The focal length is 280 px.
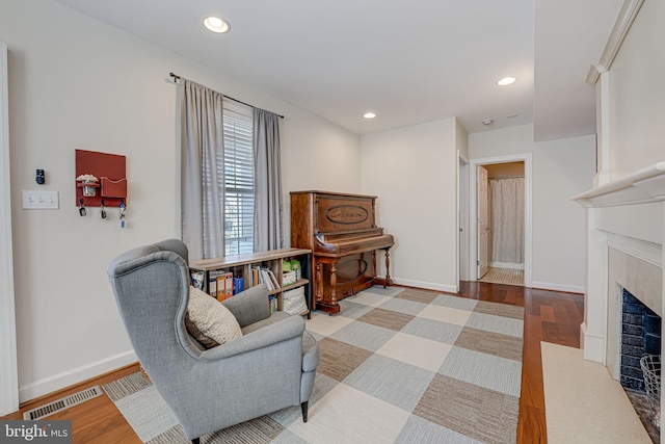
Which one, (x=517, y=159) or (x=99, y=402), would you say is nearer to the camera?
(x=99, y=402)

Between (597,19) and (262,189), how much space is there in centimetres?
285

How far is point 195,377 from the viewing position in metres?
1.25

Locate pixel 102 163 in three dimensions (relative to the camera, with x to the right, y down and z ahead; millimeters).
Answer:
(-1669, -422, 2004)

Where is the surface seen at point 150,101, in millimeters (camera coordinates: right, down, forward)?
(-1494, -987, 2264)

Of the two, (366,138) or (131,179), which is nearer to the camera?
(131,179)

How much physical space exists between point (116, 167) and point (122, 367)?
1.54m

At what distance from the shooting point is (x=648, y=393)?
1673mm

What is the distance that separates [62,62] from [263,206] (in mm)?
1845

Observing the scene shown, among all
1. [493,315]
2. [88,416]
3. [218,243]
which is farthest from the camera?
[493,315]

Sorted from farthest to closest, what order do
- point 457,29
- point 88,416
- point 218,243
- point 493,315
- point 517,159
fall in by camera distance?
point 517,159, point 493,315, point 218,243, point 457,29, point 88,416

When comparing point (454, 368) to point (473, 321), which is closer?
point (454, 368)

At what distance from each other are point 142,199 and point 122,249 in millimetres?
414

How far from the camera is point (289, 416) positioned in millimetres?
1626

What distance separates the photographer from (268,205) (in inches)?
123

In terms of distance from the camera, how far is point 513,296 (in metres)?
3.91

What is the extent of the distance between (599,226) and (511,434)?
167cm

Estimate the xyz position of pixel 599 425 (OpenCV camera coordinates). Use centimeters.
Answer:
(149, 114, 154)

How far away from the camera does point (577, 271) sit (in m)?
4.06

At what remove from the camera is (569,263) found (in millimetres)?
4109

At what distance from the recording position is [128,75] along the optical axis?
2.15 meters

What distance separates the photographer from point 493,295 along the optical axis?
3.98 metres

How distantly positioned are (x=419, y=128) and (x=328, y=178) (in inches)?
64.4
